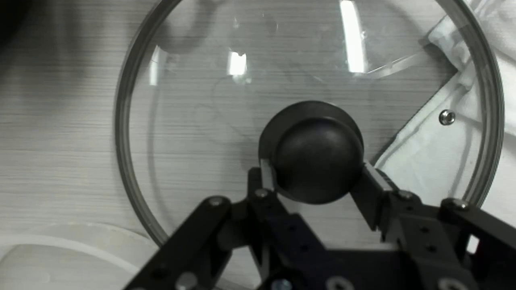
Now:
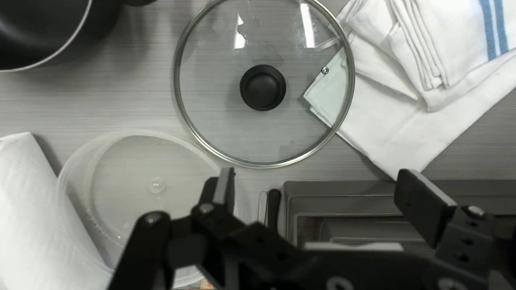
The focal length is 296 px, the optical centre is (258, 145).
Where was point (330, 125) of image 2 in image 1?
hidden
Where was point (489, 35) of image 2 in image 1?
out of view
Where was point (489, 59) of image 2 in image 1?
out of view
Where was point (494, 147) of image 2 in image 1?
out of view
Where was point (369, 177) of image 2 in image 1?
out of view
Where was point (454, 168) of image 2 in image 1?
out of view
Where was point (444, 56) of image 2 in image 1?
out of view
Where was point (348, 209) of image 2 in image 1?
out of view
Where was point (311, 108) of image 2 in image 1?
hidden
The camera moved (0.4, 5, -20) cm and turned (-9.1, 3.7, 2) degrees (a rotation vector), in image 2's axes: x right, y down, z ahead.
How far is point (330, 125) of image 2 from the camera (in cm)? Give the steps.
In image 1: hidden, so can't triangulate
Estimated depth ≈ 43.1 cm
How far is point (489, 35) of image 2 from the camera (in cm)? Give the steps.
In image 1: out of view, so can't triangulate
Estimated depth ≈ 36.6 cm
